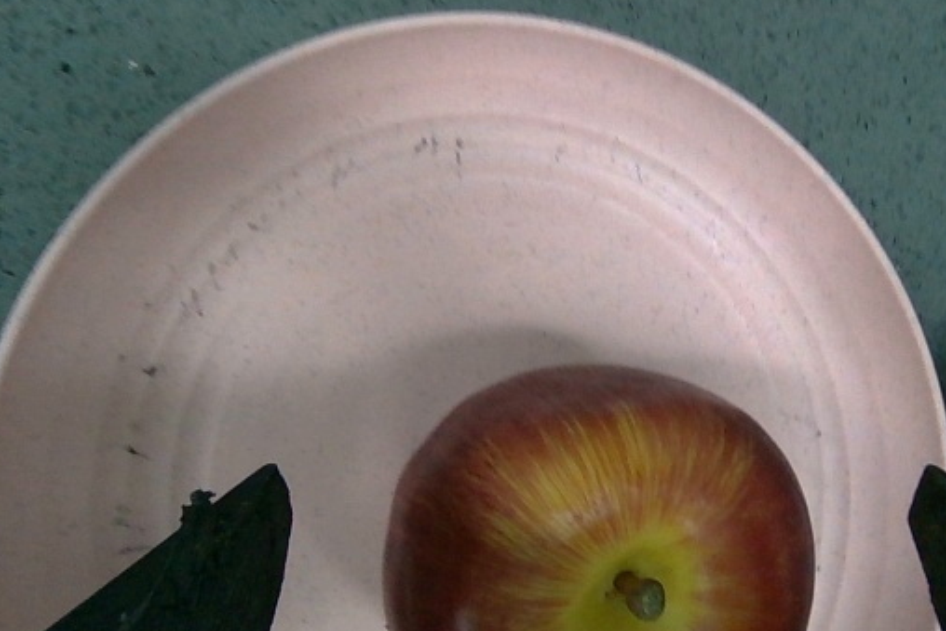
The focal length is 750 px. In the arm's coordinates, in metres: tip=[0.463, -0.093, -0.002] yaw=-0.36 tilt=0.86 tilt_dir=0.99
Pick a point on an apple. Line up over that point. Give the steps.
Apple: at (600, 551)
Spot straight below the gripper: (563, 503)
Offset right in the picture: about 0.007 m
Offset up in the picture: about -0.007 m
Picture right, in the arm's axes = (cos(yaw), sin(yaw)) = (cos(-0.36), sin(-0.36)) = (0.936, -0.352)
Picture up, in the arm's axes = (-sin(yaw), cos(yaw)) = (0.352, 0.936)
Move = offset right * picture right + offset up * picture up = 0.007 * (0.936, -0.352) + (-0.007) * (0.352, 0.936) = (0.004, -0.009) m
Goal = tip + move = (0.463, -0.093) + (0.004, -0.009) = (0.467, -0.102) m
Length of the move = sqrt(0.004^2 + (-0.009)^2) = 0.010 m
Lined up before the move (within 0.02 m)? 0.010 < 0.02, so yes
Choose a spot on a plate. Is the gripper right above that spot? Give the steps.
Plate: at (414, 211)
Spot straight below the gripper: (563, 503)
Offset right in the picture: about -0.020 m
Offset up in the picture: about 0.078 m
Picture right, in the arm's axes = (cos(yaw), sin(yaw)) = (cos(-0.36), sin(-0.36)) = (0.936, -0.352)
Picture up, in the arm's axes = (-sin(yaw), cos(yaw)) = (0.352, 0.936)
Move = offset right * picture right + offset up * picture up = -0.020 * (0.936, -0.352) + 0.078 * (0.352, 0.936) = (0.009, 0.080) m
Goal = tip + move = (0.463, -0.093) + (0.009, 0.080) = (0.472, -0.013) m
Length of the move = sqrt(0.009^2 + 0.080^2) = 0.081 m
Lined up (within 0.02 m)? 0.081 >= 0.02, so no
